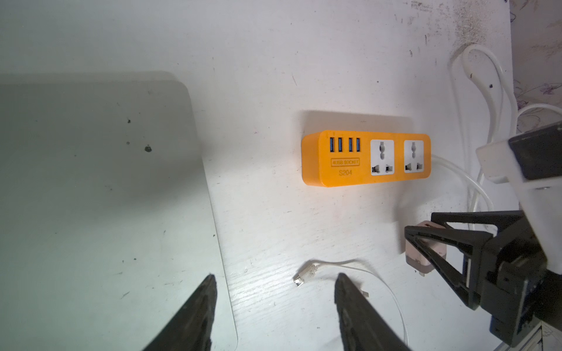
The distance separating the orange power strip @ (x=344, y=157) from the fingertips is 0.126 meters.
